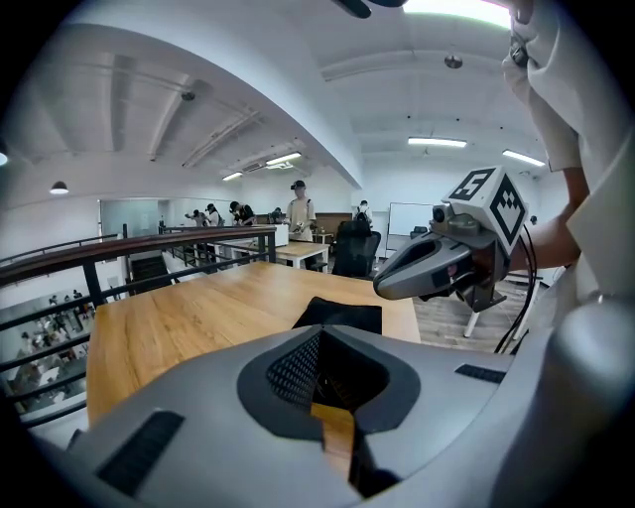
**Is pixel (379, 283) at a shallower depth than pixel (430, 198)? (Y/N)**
Y

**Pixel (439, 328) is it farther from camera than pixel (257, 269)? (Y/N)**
Y

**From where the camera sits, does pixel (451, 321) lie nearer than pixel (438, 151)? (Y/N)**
Y

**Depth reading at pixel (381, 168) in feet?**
12.4 feet

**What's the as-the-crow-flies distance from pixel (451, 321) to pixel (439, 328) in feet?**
0.9 feet

